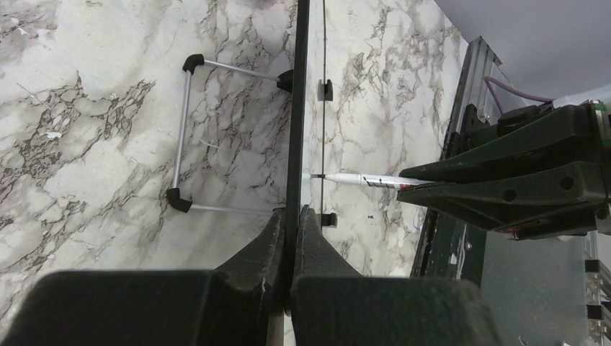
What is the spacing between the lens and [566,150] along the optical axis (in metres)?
0.19

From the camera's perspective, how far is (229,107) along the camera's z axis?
32.5 centimetres

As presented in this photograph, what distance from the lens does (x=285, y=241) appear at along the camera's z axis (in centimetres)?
10.4

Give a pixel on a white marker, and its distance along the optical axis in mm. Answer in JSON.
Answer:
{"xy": [360, 179], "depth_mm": 253}

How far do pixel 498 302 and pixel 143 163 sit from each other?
1.833 ft

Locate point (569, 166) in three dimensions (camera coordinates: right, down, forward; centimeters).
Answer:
(14.5, -0.5, 17.0)

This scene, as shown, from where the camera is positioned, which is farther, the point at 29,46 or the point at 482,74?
the point at 482,74

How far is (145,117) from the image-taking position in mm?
277

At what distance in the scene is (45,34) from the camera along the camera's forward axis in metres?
0.25

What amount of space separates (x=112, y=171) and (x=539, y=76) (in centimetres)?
87.8

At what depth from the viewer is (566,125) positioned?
17.7cm

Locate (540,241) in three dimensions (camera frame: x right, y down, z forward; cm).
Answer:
(48.3, 13.6, 64.3)

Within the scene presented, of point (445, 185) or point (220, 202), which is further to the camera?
point (220, 202)

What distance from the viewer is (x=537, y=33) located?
65.5cm

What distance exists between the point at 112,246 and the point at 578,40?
2.898ft

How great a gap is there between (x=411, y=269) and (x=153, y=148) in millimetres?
345

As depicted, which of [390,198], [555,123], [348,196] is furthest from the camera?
[390,198]

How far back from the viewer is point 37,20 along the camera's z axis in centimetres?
24.9
